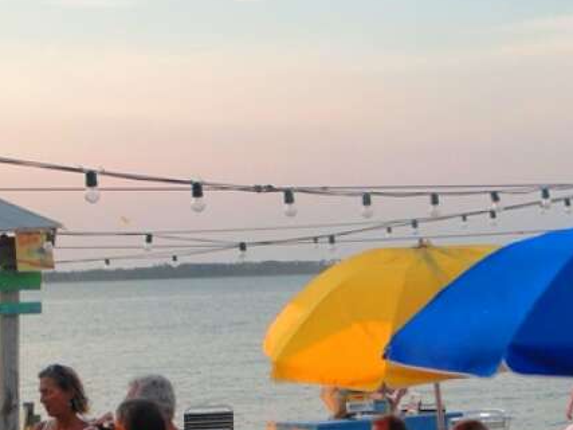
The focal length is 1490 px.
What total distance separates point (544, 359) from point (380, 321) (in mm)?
3308

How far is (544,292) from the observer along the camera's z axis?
4.75 m

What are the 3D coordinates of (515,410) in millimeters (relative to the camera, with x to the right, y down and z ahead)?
(6147, 5234, 39972)

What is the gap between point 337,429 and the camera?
11836 mm

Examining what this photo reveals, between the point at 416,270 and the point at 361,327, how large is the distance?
19.5 inches

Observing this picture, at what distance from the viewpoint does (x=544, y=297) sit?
473 centimetres

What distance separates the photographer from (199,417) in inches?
647

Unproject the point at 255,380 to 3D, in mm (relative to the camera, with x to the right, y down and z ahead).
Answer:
(-1101, 5918, 53105)

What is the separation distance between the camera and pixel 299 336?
7.97 m

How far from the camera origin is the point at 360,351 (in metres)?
7.82

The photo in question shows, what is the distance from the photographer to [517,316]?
15.6 ft

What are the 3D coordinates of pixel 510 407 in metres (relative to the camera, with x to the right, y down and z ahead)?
(6.11, 5.25, 40.66)

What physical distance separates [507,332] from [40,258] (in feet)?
37.3

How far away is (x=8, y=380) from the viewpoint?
15.3 meters

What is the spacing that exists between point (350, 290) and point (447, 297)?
2.72 m

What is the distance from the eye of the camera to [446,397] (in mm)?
45873
